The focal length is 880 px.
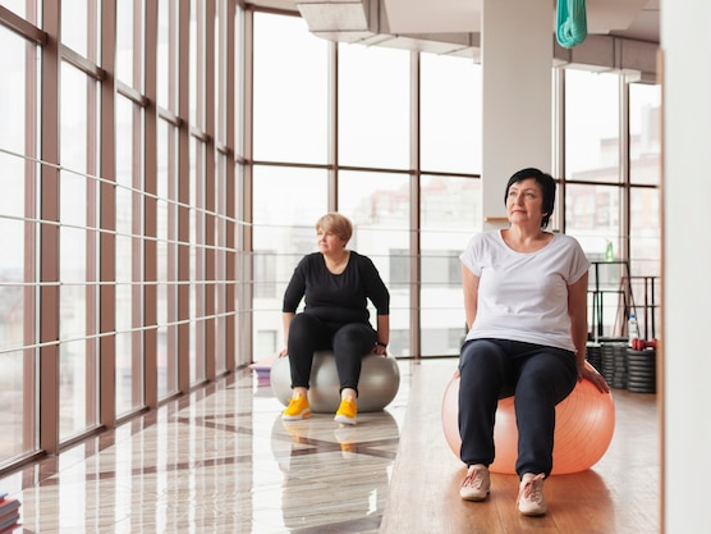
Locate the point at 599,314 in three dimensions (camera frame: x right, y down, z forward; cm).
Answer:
(179, 35, 651)

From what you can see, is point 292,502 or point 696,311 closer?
point 696,311

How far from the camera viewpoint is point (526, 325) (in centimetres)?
292

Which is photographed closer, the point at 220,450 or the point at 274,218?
the point at 220,450

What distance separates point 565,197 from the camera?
933cm

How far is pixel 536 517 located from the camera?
8.08 feet

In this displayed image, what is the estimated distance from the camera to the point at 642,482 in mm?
2912

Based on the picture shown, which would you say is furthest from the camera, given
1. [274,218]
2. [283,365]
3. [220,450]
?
[274,218]

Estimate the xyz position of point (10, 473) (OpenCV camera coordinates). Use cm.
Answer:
(-127, 76, 323)

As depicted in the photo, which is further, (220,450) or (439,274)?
(439,274)

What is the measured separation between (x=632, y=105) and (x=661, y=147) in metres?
9.21

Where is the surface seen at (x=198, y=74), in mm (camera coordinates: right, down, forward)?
(-1137, -1392, 6397)

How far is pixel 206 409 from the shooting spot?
4.91m

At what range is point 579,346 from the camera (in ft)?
10.0

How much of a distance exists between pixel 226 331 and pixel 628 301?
14.1 ft

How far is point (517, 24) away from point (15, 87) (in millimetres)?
3294

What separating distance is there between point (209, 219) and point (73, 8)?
8.26ft

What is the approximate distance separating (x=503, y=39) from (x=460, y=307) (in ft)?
11.1

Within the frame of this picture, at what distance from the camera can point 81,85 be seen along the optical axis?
4.26 metres

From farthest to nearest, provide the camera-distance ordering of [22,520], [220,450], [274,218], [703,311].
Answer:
[274,218]
[220,450]
[22,520]
[703,311]

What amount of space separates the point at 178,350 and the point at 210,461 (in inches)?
93.2

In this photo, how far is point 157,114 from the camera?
527 cm

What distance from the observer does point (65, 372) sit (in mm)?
4057
